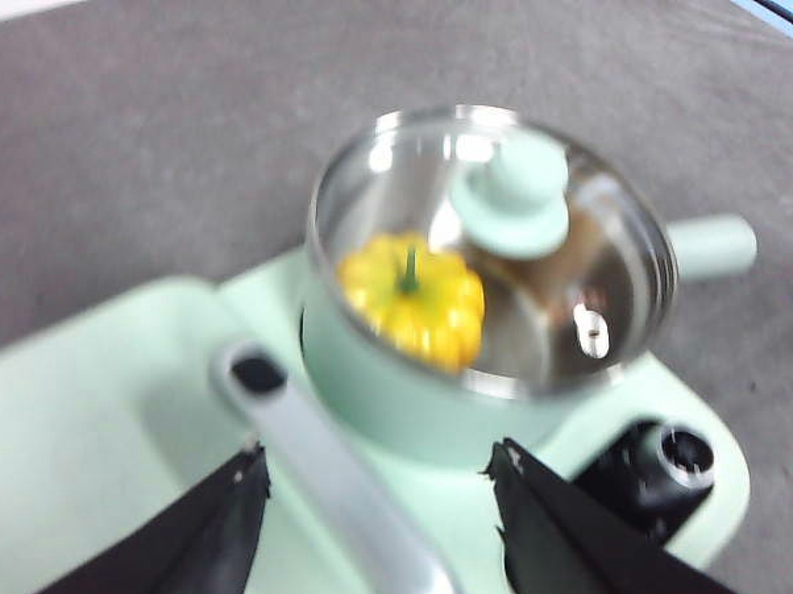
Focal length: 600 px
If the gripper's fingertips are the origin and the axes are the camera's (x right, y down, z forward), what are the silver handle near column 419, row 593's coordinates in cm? (1.1, 6.1, 7.3)
